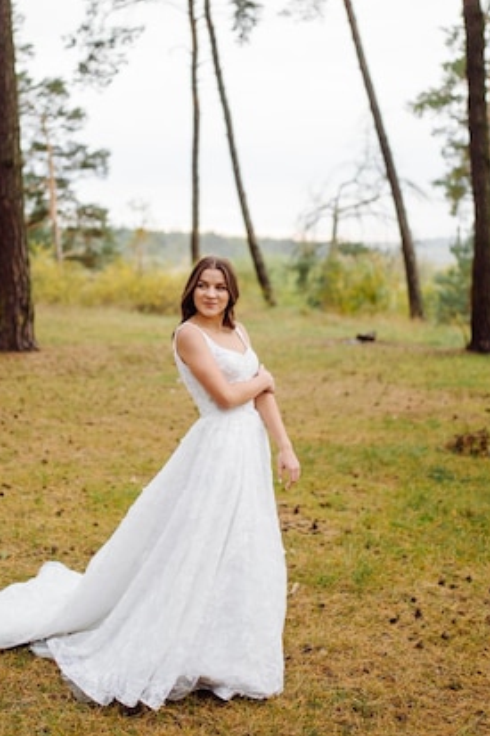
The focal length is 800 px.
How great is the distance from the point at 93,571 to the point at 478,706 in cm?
184

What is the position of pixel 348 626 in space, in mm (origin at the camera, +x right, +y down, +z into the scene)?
(547, 1374, 4412)

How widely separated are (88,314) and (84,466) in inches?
481

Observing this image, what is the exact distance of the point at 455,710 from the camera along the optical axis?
365 centimetres

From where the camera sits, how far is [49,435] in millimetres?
7841

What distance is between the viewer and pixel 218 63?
19747mm

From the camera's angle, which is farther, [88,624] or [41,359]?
[41,359]

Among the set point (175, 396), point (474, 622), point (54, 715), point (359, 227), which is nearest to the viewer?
point (54, 715)

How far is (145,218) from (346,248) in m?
8.25

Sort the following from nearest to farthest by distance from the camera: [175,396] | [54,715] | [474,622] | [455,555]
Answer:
[54,715] → [474,622] → [455,555] → [175,396]

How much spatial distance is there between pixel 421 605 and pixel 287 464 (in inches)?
56.1

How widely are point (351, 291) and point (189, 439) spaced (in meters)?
17.4

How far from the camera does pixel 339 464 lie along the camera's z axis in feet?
24.1

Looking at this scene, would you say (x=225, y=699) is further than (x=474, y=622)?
No

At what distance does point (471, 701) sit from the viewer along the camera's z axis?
12.2 feet

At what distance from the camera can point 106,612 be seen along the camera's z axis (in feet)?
13.1

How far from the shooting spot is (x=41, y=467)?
6855mm

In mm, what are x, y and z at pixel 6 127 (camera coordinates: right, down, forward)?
(-3241, -3267, 10575)

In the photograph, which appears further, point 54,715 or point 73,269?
point 73,269

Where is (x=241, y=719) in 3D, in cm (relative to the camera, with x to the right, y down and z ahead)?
(-2, 148, 350)

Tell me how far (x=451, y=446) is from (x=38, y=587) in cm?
457

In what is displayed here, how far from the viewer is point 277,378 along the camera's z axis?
440 inches

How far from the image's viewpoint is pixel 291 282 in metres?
29.6
